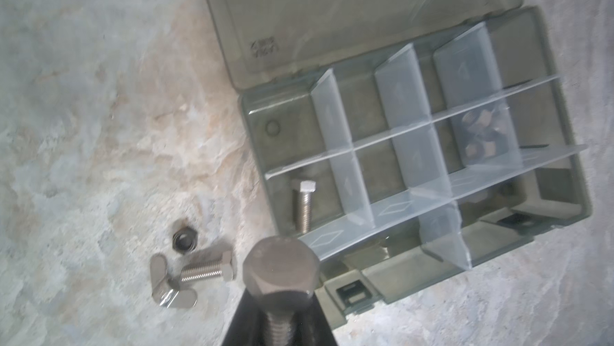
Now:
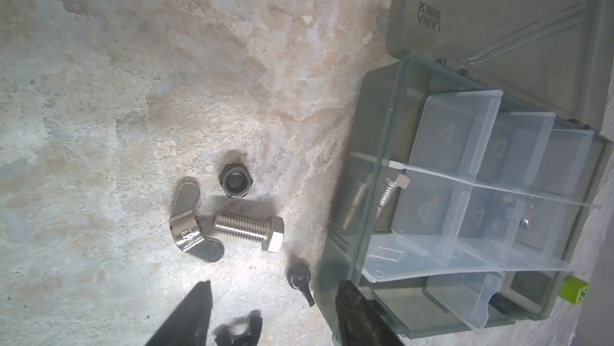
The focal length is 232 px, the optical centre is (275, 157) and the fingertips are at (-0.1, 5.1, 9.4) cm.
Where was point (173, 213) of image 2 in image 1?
[153, 284]
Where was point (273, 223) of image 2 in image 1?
[223, 258]
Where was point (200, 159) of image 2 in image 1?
[157, 238]
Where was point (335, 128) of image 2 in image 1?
[246, 161]
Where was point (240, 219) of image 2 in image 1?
[198, 267]
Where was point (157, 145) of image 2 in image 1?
[127, 244]
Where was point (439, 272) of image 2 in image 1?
[369, 234]
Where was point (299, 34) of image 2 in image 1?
[183, 119]
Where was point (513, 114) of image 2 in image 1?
[390, 60]
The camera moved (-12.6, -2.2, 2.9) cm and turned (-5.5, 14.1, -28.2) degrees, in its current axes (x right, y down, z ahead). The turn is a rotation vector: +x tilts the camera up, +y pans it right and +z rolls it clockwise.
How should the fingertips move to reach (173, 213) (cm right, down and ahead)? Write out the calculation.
Match in image 1: (153, 284)
Lens distortion: small
With the camera's turn undone = (153, 284) rotated by (5.5, -14.1, 28.2) degrees = (23, 182)
Disparity in x = 23 - 173 = -150 px
Pixels from centre = 23 - 275 = -252 px
Depth = (focal length × move right - pixels from centre × move ahead) / disparity = (232 × (-12.6) - (-252) × 2.9) / (-150) = (-2923.2 - (-730.8)) / (-150) = -2192.4 / (-150) = 14.6 cm
Right of the camera ≈ -6.3 cm
Down from the camera ≈ 3.3 cm
Offset = (right, down, depth) - fingertips = (-6.3, 3.3, 14.6) - (-0.1, 5.1, 9.4) = (-6.2, -1.8, 5.2) cm
Between the fingers? no
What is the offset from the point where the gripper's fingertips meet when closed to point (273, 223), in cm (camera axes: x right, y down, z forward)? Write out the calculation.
Match in image 1: (223, 258)
Lens distortion: small
With the camera's turn undone = (223, 258) rotated by (5.5, -14.1, 28.2) degrees = (122, 190)
Disparity in x = 122 - 273 = -151 px
Pixels from centre = 122 - 275 = -153 px
Depth = (focal length × move right - pixels from centre × move ahead) / disparity = (232 × (-12.6) - (-153) × 2.9) / (-151) = (-2923.2 - (-443.7)) / (-151) = -2479.5 / (-151) = 16.4 cm
Right of the camera ≈ -0.1 cm
Down from the camera ≈ 4.3 cm
Offset = (right, down, depth) - fingertips = (-0.1, 4.3, 16.4) - (-0.1, 5.1, 9.4) = (0.0, -0.8, 7.0) cm
Between the fingers? no
